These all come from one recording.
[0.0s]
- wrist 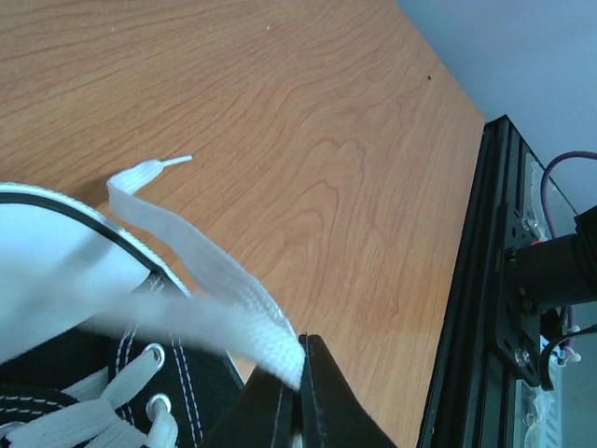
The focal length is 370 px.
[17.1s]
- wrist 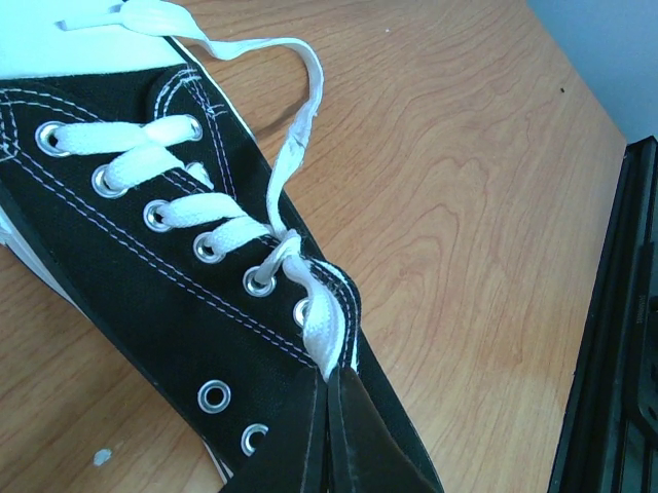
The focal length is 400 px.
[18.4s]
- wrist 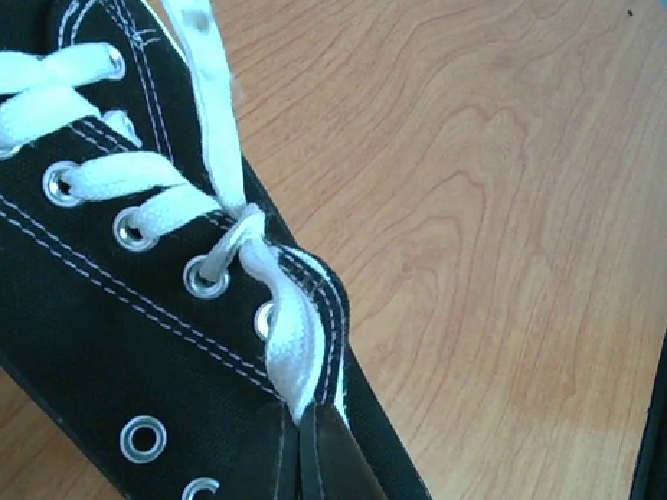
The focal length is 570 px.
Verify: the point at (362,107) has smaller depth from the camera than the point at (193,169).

No.

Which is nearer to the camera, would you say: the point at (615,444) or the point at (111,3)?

point at (111,3)

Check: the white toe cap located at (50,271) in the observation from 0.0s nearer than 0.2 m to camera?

Yes.

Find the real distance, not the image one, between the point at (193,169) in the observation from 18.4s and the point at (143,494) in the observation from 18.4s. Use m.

0.077

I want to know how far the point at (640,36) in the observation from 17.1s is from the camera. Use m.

0.463

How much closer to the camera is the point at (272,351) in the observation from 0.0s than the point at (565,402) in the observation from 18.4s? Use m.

0.162

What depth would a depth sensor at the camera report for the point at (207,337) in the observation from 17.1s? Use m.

0.115

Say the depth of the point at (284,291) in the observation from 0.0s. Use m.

0.203

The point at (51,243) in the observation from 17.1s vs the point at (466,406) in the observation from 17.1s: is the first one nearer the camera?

Yes.

